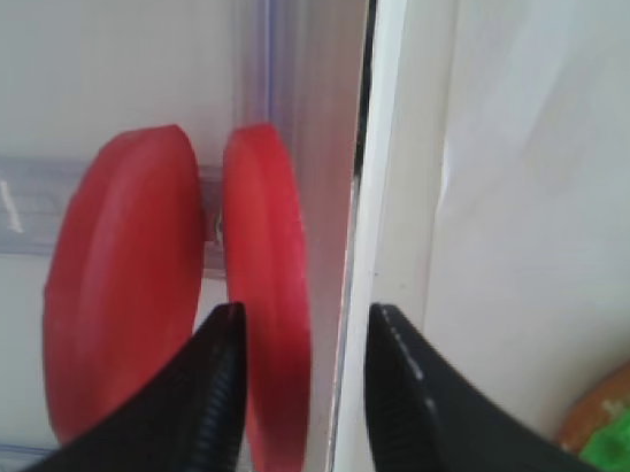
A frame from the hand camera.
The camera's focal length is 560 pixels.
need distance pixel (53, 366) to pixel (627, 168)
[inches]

6.1

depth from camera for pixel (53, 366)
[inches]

3.9

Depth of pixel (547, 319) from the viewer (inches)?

7.5

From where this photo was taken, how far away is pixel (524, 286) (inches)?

7.3

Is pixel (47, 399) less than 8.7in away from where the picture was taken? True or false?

true

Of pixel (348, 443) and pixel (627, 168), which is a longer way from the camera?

pixel (348, 443)

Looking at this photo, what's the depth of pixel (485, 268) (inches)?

7.2

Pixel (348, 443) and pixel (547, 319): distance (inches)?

3.4

